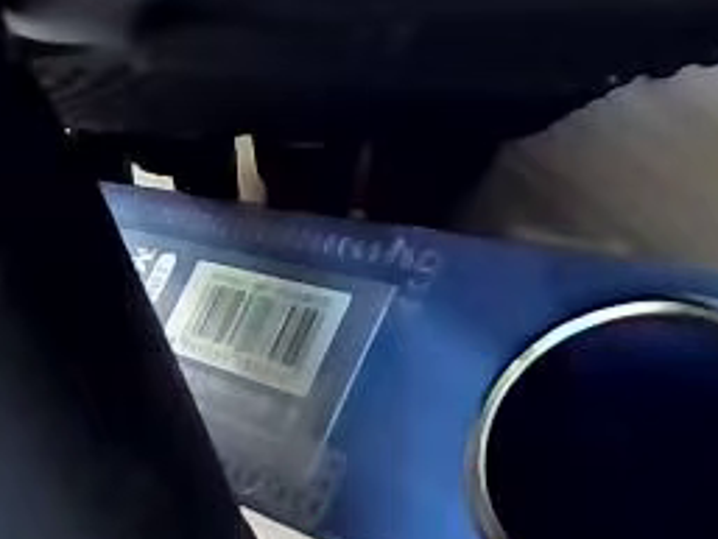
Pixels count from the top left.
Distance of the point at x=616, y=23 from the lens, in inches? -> 2.5
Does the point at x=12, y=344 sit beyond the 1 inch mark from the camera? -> yes
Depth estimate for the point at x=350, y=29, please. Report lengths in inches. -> 2.5
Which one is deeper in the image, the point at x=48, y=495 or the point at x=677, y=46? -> point at x=677, y=46
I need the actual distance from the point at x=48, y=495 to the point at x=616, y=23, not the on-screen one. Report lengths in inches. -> 2.0
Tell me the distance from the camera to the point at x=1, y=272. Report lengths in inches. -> 1.9
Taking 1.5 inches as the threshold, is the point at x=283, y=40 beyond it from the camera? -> yes
